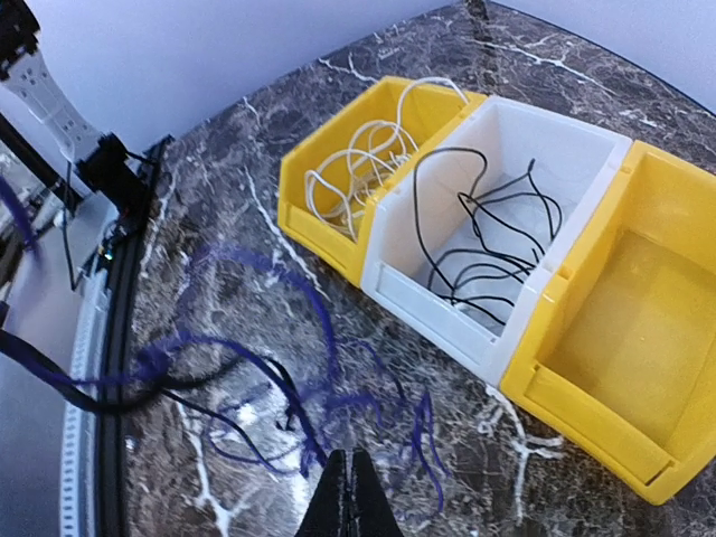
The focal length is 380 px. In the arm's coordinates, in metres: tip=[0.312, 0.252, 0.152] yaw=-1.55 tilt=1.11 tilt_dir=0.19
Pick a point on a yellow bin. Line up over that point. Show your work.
Yellow bin: pixel (612, 366)
Going straight down, the gripper lands at: (431, 489)
Gap right in the image ≈ 0.126 m
Gap up in the image ≈ 0.054 m
Image right, in the arm's axes = (cos(yaw), sin(yaw)) = (cos(-1.55), sin(-1.55)) = (0.021, -1.000)
Image up, in the arm's axes = (-sin(yaw), cos(yaw)) = (1.000, 0.021)
Move = gap right * image right + gap up * image up = 0.126 * (0.021, -1.000) + 0.054 * (1.000, 0.021) = (0.057, -0.125) m
New position = tip + move = (0.312, 0.252) + (0.057, -0.125) = (0.369, 0.127) m
Length of the move = sqrt(0.057^2 + (-0.125)^2) = 0.137 m
Lined up to begin with (within 0.02 m)? 0.137 >= 0.02, so no
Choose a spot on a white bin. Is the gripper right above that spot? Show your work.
White bin: pixel (577, 156)
Going straight down, the gripper lands at: (431, 489)
Gap right in the image ≈ 0.145 m
Gap up in the image ≈ 0.192 m
Image right, in the arm's axes = (cos(yaw), sin(yaw)) = (cos(-1.55), sin(-1.55)) = (0.021, -1.000)
Image up, in the arm's axes = (-sin(yaw), cos(yaw)) = (1.000, 0.021)
Move = gap right * image right + gap up * image up = 0.145 * (0.021, -1.000) + 0.192 * (1.000, 0.021) = (0.195, -0.141) m
New position = tip + move = (0.312, 0.252) + (0.195, -0.141) = (0.507, 0.111) m
Length of the move = sqrt(0.195^2 + (-0.141)^2) = 0.241 m
Lined up (within 0.02 m)? 0.241 >= 0.02, so no
